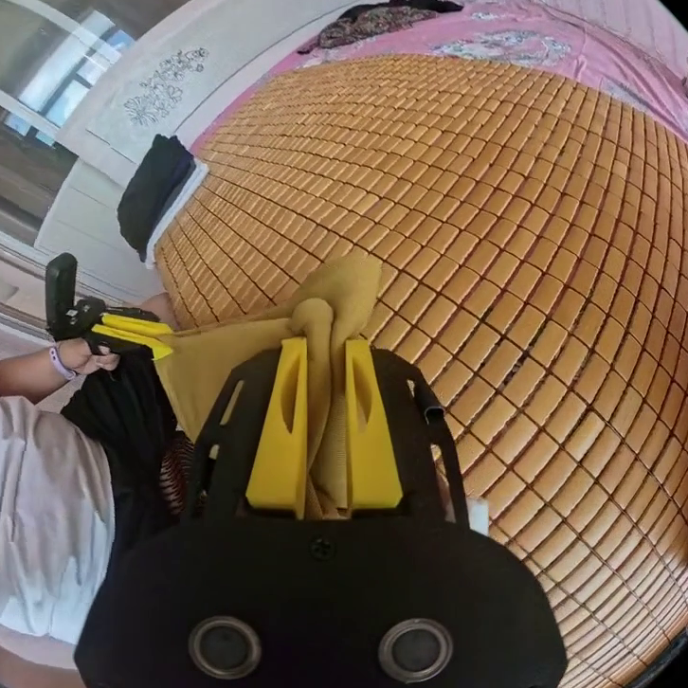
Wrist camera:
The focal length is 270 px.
Using depth, how far is the spot at column 162, row 488 from the spot at column 312, row 114? No need to be exact.
Answer:
Approximately 825mm
Is the spot at column 461, row 332 more in the foreground than the spot at column 250, row 128? (Y/N)
Answer:
Y
How far away from the viewer does the spot at column 312, row 114 sit? No need to be exact.
Answer:
Approximately 470mm
Distance from the spot at column 199, row 224 to the spot at column 281, row 442? No need to be exact.
Answer:
Approximately 621mm
depth of the spot at column 199, row 224
No need to be exact.
Answer:
Approximately 516mm
How far back from the lens is the spot at column 450, row 407? No need to be exact.
Answer:
Approximately 220mm
Is the spot at column 281, row 442 more than 30mm from where the picture was taken? (Y/N)
Answer:
Y
Depth of the spot at column 162, row 488 from the viewer? No need to be exact.
Answer:
Approximately 355mm
